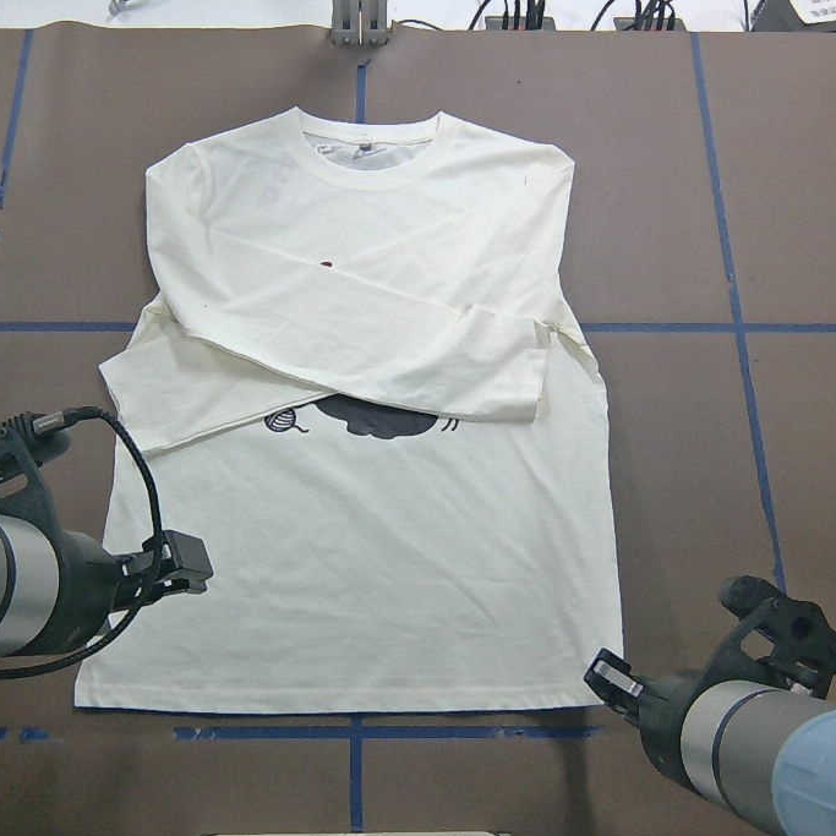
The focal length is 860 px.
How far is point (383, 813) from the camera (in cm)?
73.4
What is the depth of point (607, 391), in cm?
86.5
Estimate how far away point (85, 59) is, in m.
1.021
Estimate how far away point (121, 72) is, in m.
1.022
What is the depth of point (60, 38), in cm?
102.4
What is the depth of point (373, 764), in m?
0.746
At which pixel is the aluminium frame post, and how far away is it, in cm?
(359, 17), 98.9 cm
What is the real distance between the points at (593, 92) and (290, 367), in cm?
50.6
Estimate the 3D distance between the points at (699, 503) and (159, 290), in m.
0.587
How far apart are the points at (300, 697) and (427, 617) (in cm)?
13.5
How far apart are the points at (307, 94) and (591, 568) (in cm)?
63.9
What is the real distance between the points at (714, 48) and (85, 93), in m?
0.752
